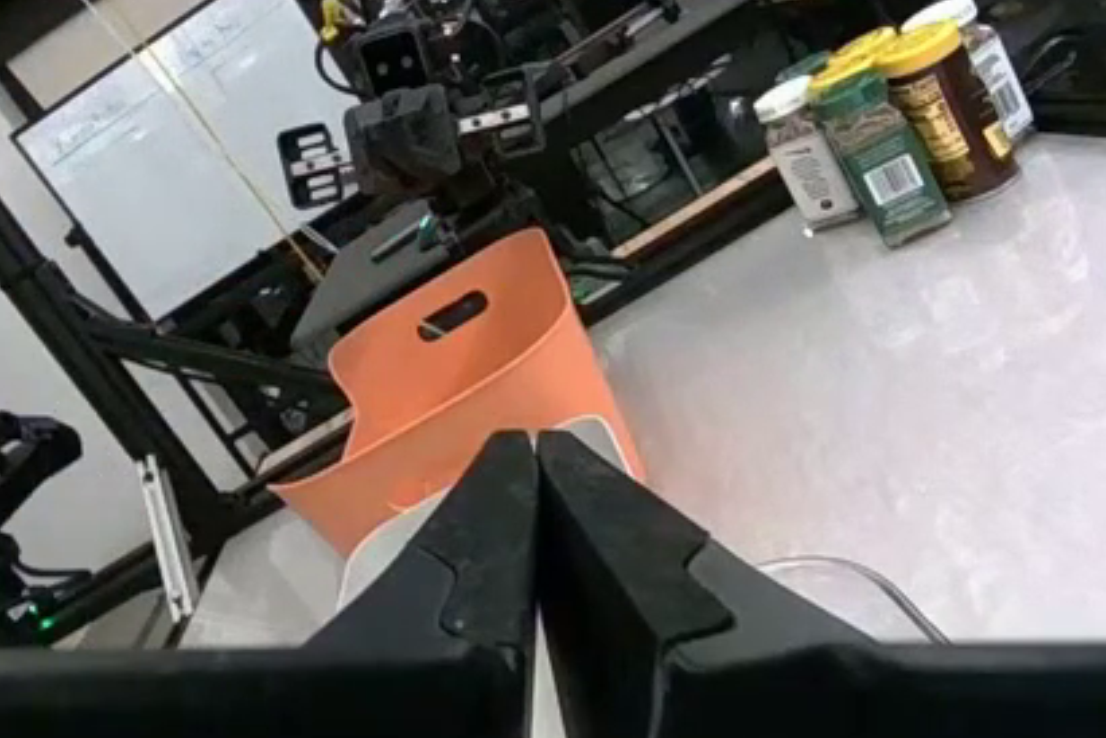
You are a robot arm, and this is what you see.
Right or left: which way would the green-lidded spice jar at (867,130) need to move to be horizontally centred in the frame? left
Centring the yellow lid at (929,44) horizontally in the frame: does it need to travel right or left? left
